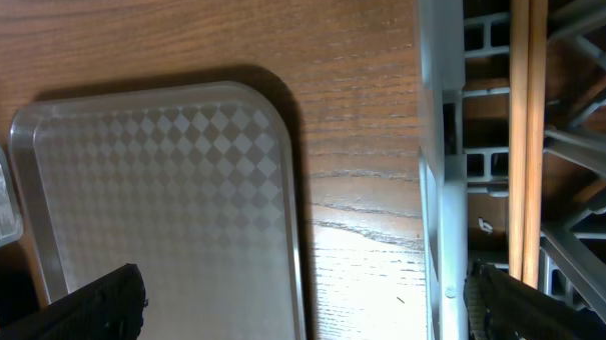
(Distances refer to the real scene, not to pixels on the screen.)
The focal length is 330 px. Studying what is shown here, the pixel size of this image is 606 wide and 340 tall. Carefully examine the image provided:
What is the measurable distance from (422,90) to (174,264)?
0.814 feet

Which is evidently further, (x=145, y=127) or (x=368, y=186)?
(x=145, y=127)

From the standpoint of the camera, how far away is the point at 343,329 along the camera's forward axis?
249 millimetres

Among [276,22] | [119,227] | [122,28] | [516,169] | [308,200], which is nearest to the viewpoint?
[516,169]

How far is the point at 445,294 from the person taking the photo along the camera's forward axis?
11.2 cm

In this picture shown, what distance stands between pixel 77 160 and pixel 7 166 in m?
0.10

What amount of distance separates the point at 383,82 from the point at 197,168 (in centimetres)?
15.4

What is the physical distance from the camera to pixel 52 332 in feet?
0.20

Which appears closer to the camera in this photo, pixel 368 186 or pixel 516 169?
pixel 516 169

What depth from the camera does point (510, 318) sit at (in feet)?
0.23

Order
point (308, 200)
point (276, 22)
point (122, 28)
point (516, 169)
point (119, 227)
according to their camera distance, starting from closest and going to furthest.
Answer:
point (516, 169), point (276, 22), point (308, 200), point (122, 28), point (119, 227)

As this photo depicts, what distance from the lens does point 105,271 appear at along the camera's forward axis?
1.066ft

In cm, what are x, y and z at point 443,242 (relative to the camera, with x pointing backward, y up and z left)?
(-10.8, -2.4, -4.7)

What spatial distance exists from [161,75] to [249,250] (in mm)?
155

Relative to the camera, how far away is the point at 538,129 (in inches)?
6.03

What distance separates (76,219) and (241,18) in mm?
263

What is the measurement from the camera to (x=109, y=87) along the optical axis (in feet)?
0.90

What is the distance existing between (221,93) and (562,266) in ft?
0.72

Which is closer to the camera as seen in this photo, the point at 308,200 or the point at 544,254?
the point at 544,254

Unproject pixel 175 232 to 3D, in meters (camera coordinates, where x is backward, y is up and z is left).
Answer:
(-0.281, -0.055, 0.111)

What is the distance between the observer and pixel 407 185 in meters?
0.21

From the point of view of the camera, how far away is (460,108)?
170mm

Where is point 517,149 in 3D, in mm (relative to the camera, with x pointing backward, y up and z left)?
(-159, 10, -105)
